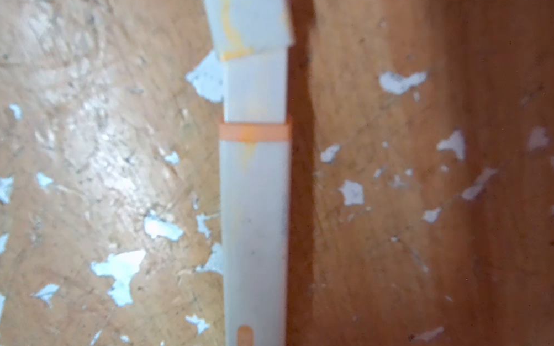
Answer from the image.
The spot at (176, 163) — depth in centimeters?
Roughly 7.9 centimeters

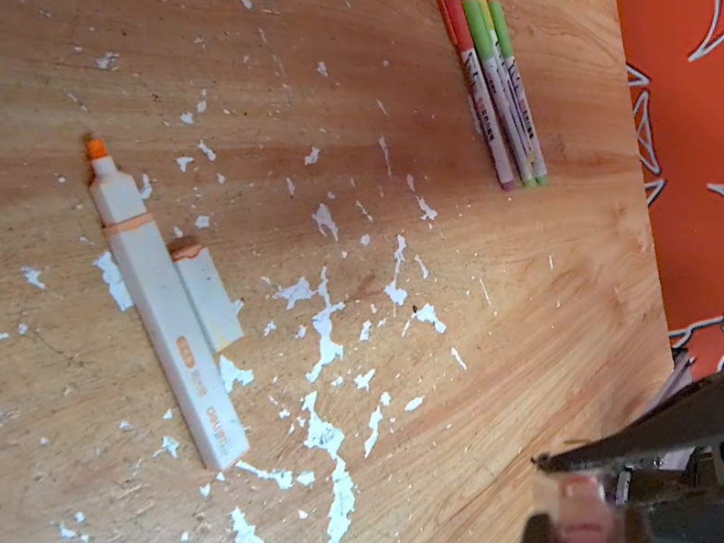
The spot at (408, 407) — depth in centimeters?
Roughly 36.0 centimeters

